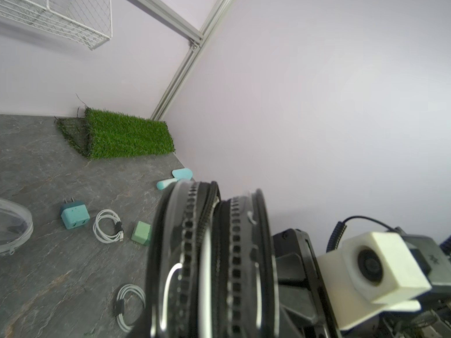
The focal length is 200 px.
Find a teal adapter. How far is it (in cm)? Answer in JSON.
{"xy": [74, 214], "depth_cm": 40.5}
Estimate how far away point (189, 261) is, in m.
0.062
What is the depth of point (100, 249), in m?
0.415
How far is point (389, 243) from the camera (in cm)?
9.8
